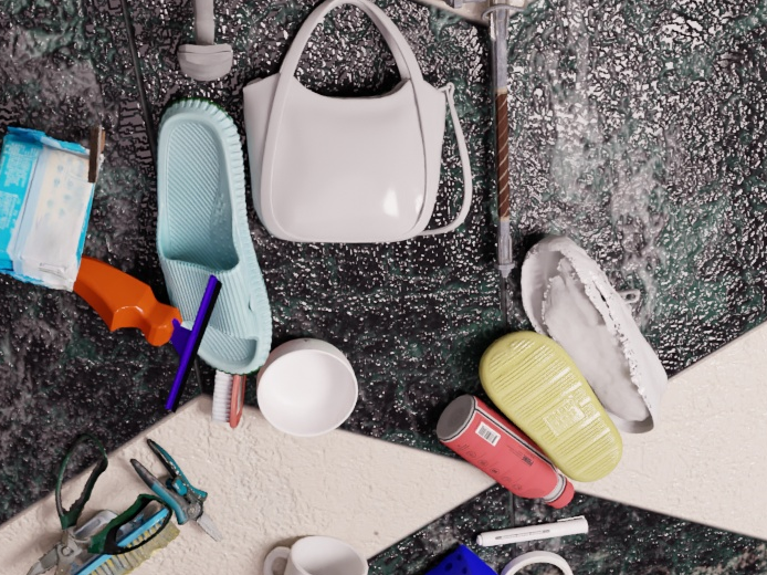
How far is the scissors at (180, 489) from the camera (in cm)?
112.8
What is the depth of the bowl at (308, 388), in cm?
106.9
